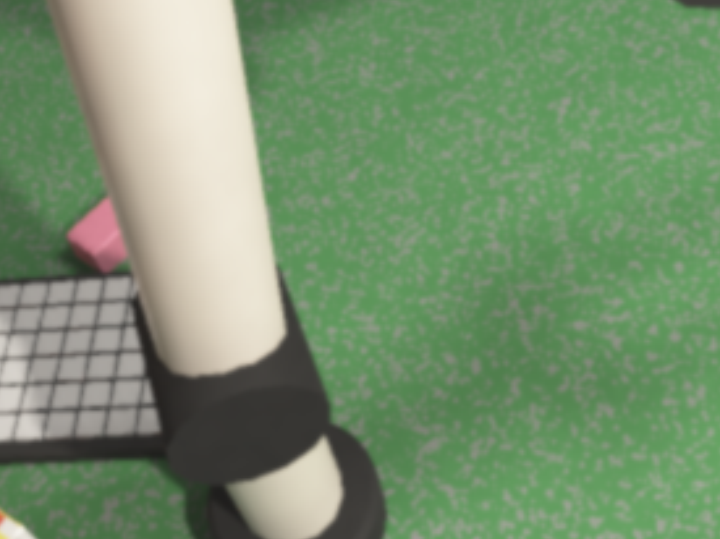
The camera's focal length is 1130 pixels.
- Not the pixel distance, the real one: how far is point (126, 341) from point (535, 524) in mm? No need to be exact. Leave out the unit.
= 267
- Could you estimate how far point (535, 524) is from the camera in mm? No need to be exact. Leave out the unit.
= 611
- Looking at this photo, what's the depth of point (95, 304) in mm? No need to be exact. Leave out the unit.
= 719
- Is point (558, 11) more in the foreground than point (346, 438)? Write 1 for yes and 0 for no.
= 0
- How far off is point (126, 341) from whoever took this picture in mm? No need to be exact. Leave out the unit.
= 698
